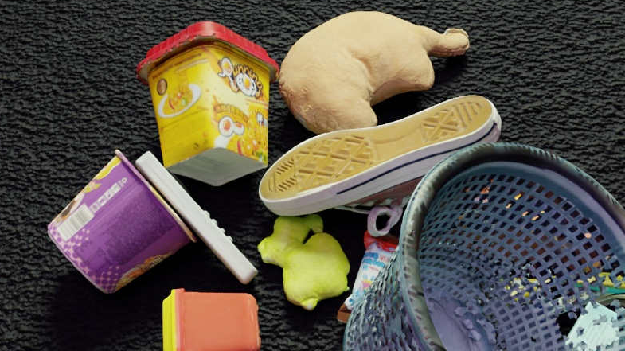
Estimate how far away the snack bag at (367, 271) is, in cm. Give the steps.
Opposite edges: (375, 237), (346, 322)
Actual size ≈ 8.6 cm
Apparent size = √((375 - 346)² + (322 - 237)²) = 90 px
Focal length ≈ 730 px
Distance from the camera = focal length · actual size / apparent size = 730 · 8.6 / 90 = 69.8 cm
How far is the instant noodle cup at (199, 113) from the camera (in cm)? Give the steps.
Opposite edges: (209, 21), (209, 184)
Actual size ≈ 16.3 cm
Apparent size = 184 - 21 = 163 px
Distance from the camera = focal length · actual size / apparent size = 730 · 16.3 / 163 = 73.0 cm
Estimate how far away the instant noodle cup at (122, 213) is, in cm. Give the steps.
Opposite edges: (115, 150), (196, 240)
Actual size ≈ 11.4 cm
Apparent size = √((196 - 115)² + (240 - 150)²) = 121 px
Distance from the camera = focal length · actual size / apparent size = 730 · 11.4 / 121 = 68.8 cm
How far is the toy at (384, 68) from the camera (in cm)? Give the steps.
Opposite edges: (309, 131), (460, 29)
Actual size ≈ 19.6 cm
Apparent size = √((460 - 309)² + (131 - 29)²) = 182 px
Distance from the camera = focal length · actual size / apparent size = 730 · 19.6 / 182 = 78.6 cm
